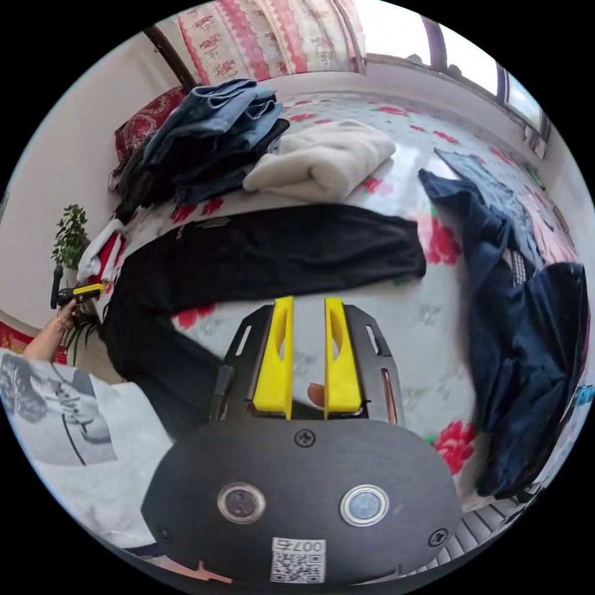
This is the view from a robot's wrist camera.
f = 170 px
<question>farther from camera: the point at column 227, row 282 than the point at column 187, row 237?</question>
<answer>No.</answer>
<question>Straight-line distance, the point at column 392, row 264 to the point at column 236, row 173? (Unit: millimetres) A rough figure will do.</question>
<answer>474 mm.</answer>
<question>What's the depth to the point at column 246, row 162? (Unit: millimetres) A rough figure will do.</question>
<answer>376 mm.</answer>
